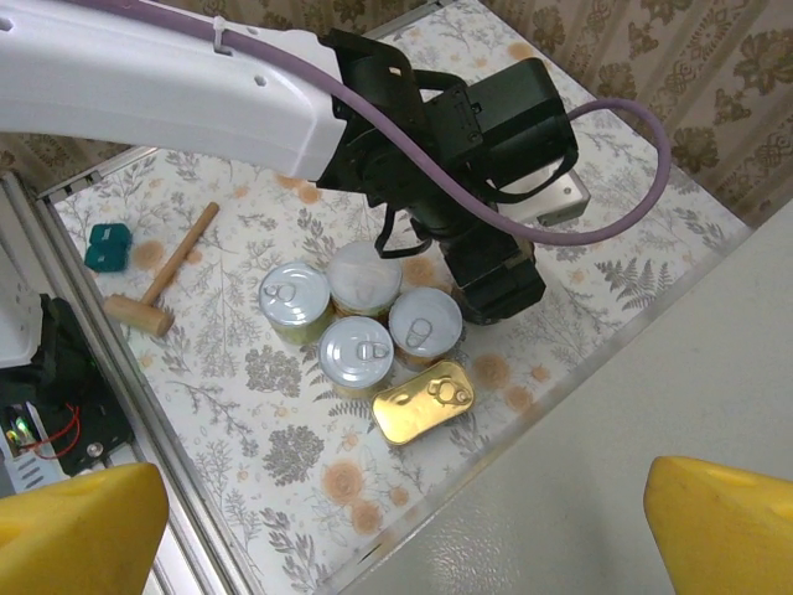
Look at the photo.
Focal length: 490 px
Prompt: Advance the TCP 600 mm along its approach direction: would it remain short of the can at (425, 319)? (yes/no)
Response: no

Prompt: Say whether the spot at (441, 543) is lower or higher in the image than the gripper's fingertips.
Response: lower

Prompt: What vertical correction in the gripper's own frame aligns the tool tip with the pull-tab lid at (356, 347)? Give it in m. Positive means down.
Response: 0.177

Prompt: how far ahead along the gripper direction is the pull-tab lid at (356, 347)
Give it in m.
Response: 0.346

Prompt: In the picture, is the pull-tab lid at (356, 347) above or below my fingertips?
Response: above

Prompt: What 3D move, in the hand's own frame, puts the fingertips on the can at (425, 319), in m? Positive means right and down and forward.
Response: [0.028, 0.158, 0.369]

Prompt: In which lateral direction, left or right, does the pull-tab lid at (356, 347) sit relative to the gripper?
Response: left

